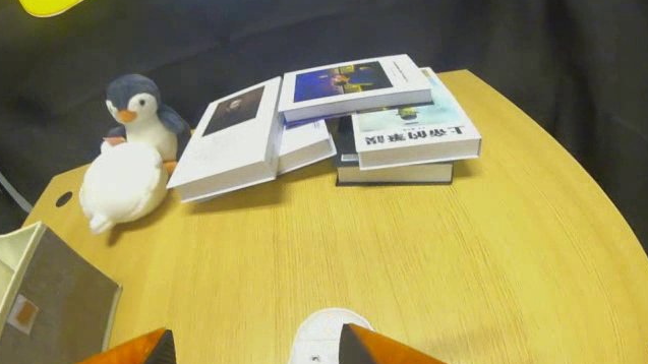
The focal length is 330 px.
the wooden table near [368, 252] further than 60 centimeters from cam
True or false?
False.
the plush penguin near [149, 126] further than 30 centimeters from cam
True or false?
True.
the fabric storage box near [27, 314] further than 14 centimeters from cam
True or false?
True.
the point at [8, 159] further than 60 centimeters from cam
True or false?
True.
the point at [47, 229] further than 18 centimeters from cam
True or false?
True.
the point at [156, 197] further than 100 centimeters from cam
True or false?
False.
